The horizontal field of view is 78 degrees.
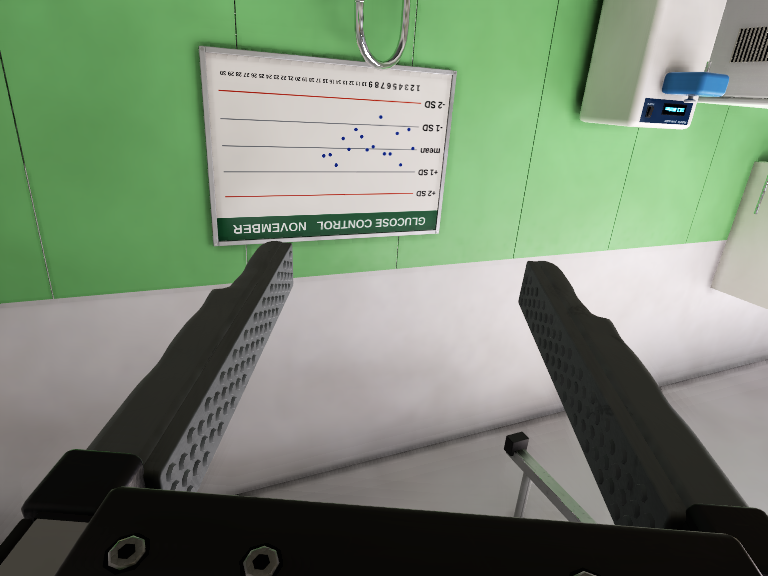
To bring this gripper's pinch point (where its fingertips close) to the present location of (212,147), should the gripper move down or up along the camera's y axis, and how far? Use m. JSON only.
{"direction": "up", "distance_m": 0.361}

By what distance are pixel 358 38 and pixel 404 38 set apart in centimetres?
18.2

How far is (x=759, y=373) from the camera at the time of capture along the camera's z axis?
2755 millimetres

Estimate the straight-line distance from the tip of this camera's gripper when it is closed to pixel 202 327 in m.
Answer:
0.077

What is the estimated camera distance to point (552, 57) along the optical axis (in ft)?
5.050

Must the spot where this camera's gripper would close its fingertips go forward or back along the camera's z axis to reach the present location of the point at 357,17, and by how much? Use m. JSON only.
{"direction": "forward", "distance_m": 0.929}

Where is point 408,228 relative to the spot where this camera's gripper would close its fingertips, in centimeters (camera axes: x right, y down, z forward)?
(7.2, -19.0, 138.9)

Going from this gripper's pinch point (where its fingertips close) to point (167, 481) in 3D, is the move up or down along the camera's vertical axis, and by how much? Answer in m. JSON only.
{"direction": "down", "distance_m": 0.037}

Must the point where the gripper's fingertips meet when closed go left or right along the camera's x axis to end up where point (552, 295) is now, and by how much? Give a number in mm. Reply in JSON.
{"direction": "right", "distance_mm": 42}

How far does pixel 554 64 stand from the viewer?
155.2 centimetres

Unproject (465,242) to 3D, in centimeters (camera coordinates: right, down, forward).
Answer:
(28.9, -16.1, 167.8)

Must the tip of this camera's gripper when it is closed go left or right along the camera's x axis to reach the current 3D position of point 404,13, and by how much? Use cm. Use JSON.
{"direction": "right", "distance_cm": 4.5}

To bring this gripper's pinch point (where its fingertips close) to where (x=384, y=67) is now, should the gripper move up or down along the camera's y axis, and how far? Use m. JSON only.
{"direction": "up", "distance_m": 0.559}

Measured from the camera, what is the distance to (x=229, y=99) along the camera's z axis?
1208 mm

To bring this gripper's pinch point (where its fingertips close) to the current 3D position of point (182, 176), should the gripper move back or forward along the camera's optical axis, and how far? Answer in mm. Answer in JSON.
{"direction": "forward", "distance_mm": 1069}

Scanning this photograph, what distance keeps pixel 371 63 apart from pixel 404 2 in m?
0.201

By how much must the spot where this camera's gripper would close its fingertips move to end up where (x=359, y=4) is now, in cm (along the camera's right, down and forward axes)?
(-6.5, -64.6, 91.9)

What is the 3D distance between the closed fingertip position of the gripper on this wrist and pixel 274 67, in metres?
1.229

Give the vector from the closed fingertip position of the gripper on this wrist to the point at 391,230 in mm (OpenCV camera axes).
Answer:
(16, -181, 1367)
